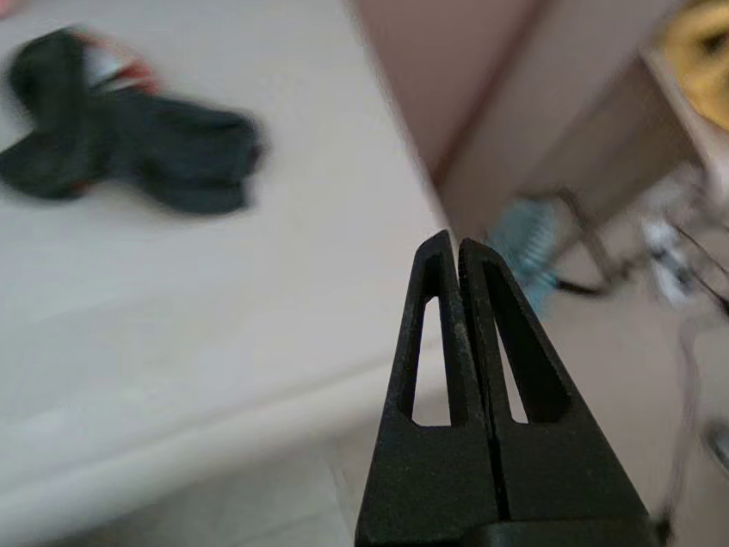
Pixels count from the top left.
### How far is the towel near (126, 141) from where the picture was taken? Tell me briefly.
Somewhere near 399 millimetres.

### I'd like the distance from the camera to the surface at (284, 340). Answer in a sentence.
I'd estimate 393 millimetres.

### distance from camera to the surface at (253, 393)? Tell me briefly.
Roughly 377 millimetres from the viewpoint.

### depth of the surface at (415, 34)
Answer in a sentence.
The surface at (415, 34) sits about 723 millimetres away.

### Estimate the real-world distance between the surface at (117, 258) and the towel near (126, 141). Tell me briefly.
81 millimetres or so.

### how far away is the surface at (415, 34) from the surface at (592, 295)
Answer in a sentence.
I'd say 904 millimetres.

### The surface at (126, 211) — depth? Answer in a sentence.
The surface at (126, 211) sits about 412 millimetres away.

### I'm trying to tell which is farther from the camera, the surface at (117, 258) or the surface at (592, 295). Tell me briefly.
The surface at (592, 295).

